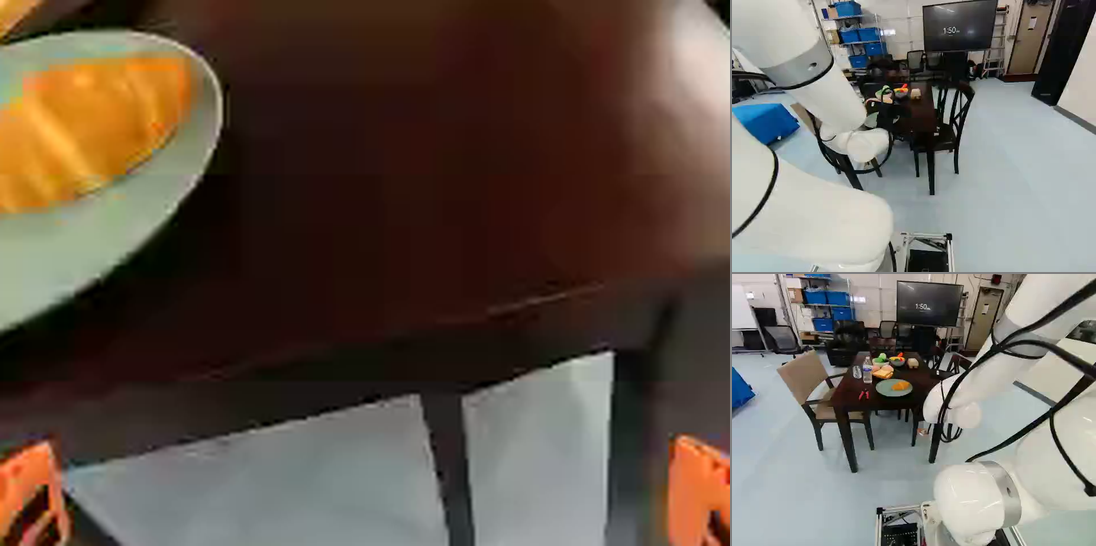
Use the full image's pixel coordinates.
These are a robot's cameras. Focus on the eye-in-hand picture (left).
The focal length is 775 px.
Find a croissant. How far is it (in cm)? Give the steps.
Location: (75, 133)
Edges: (36, 76), (93, 189)
Size in the image = sqrt((93 - 36)**2 + (189 - 76)**2) = 127 px
True size ~ 5.9 cm
Distance = focal length * true size / size in the image = 775 * 5.9 / 127 = 36.0 cm
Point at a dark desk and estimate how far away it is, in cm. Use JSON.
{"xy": [463, 50], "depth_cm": 41.6}
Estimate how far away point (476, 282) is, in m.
0.30
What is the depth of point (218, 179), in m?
0.38
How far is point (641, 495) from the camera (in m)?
0.50
